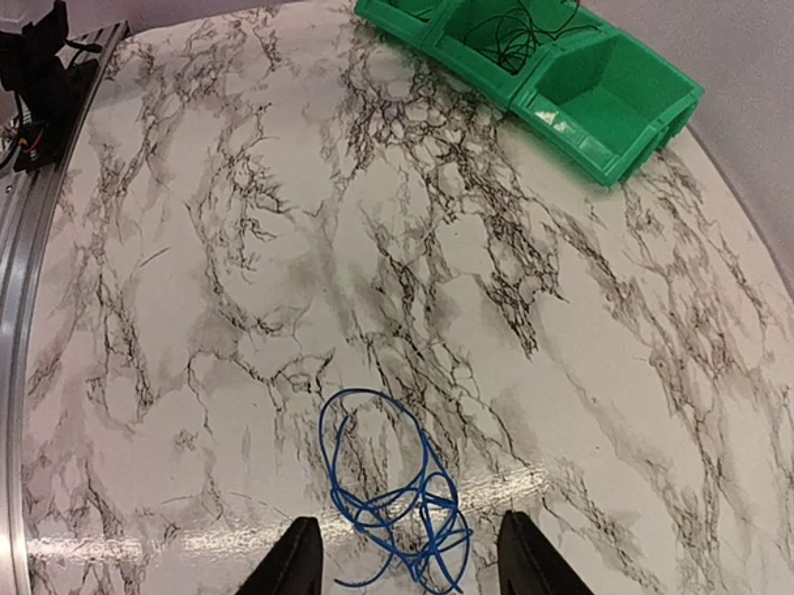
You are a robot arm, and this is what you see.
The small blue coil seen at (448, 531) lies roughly 17.3 cm from the fingertips.
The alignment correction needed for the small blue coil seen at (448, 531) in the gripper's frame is 2.4 cm to the right and 13.8 cm down.
